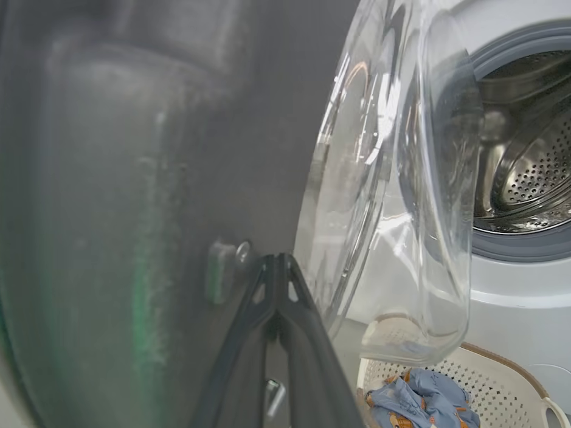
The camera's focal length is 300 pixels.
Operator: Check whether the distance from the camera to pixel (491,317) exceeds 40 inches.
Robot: Nope
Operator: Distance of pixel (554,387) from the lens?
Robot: 51.2 centimeters
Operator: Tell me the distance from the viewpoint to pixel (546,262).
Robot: 44.7 centimeters
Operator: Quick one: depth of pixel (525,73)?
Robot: 53.6 centimeters
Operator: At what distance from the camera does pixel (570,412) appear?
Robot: 52.3 centimeters
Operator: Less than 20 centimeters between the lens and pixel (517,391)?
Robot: Nope
